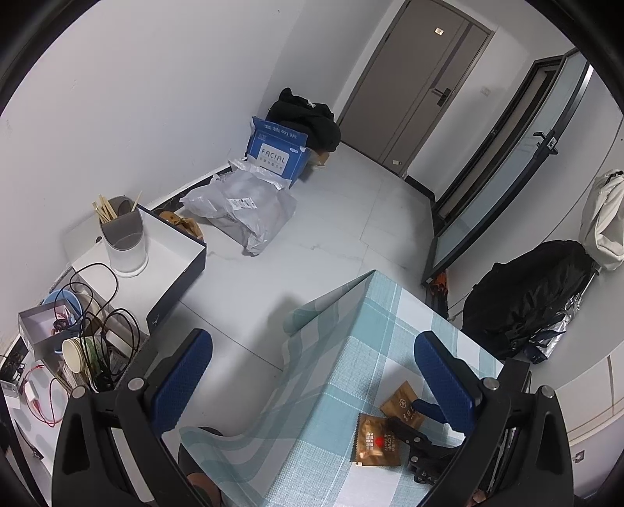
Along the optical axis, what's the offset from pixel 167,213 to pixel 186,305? Close to -9.8 centimeters.
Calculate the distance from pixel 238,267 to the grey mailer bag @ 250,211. roughly 19.7 centimeters
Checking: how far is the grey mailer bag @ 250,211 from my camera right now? Roughly 78.8 centimeters.
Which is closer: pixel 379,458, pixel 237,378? Pixel 379,458 sits closer.
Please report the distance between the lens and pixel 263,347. Roughly 66.0 centimeters.
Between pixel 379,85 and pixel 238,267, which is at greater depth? Probably pixel 379,85.
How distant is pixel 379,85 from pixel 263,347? Straight line: 234.2 centimeters.
